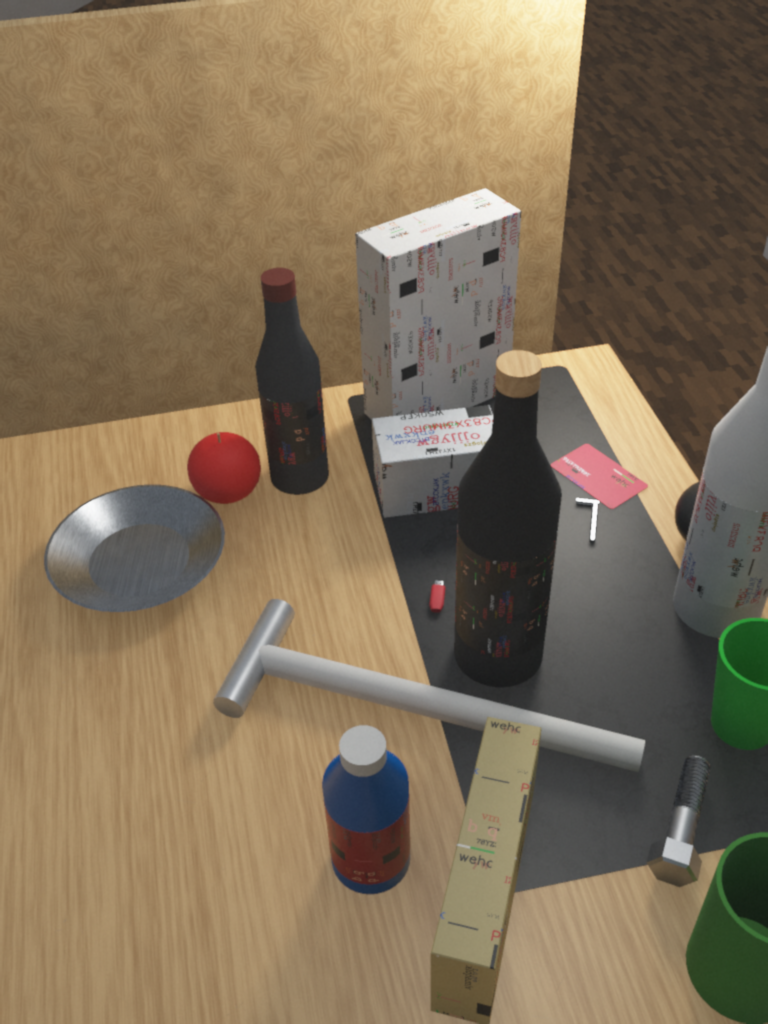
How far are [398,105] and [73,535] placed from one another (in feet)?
1.972

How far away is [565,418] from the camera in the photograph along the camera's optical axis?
1.138 m

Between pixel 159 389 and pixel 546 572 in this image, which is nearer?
pixel 546 572

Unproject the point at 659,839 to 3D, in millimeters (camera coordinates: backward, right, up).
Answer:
(-779, 202, -240)

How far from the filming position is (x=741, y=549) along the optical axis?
2.756 feet

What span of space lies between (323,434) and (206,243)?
36.0 cm

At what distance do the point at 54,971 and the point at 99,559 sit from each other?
388 mm

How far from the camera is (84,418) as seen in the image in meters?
1.385

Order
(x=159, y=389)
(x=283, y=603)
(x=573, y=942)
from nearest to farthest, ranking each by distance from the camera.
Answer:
(x=573, y=942)
(x=283, y=603)
(x=159, y=389)

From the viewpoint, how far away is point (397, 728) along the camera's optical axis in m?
0.857

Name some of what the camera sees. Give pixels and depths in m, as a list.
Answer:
- bottle (506, 537): 0.762 m
- plug (437, 596): 0.948 m

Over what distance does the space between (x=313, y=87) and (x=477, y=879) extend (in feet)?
2.828

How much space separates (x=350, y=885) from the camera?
754 millimetres

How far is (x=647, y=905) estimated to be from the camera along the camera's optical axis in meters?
0.743

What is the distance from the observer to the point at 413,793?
0.813 metres

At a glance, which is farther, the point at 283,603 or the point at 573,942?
the point at 283,603

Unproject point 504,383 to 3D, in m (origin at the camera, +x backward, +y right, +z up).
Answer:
(-0.701, 0.080, 0.085)

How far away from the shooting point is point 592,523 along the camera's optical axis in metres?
1.013
